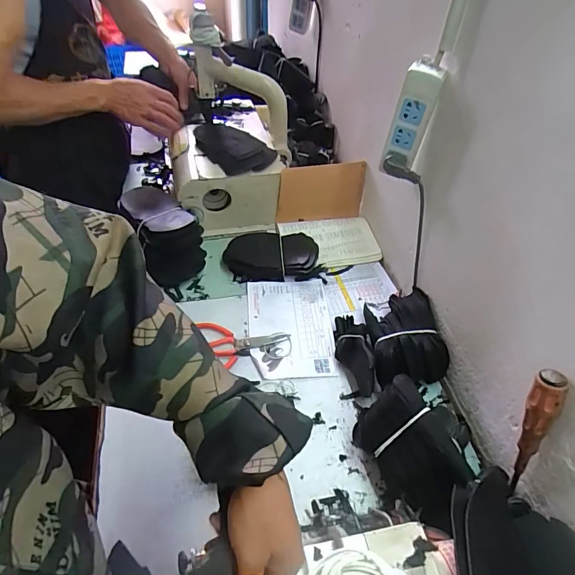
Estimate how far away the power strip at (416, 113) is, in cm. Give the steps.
Edges: (422, 57), (385, 172)
Actual span ≈ 18.2 cm
Span in the image = √((422 - 385)² + (172 - 57)²) = 121 px
Focal length ≈ 400 px
Depth = focal length × actual span / span in the image = 400 × 18.2 / 121 = 60.2 cm
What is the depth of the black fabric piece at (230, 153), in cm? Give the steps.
Edges: (200, 124), (261, 171)
Actual span ≈ 15.7 cm
Span in the image = √((261 - 200)² + (171 - 124)²) = 77 px
Depth = focal length × actual span / span in the image = 400 × 15.7 / 77 = 81.6 cm
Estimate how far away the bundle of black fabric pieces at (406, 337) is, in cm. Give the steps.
Edges: (391, 295), (420, 383)
Actual span ≈ 15.6 cm
Span in the image = √((420 - 391)² + (383 - 295)²) = 93 px
Depth = focal length × actual span / span in the image = 400 × 15.6 / 93 = 67.1 cm
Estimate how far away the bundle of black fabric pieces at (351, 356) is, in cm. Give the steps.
Edges: (348, 315), (358, 397)
Actual span ≈ 13.5 cm
Span in the image = √((358 - 348)² + (397 - 315)²) = 83 px
Depth = focal length × actual span / span in the image = 400 × 13.5 / 83 = 65.1 cm
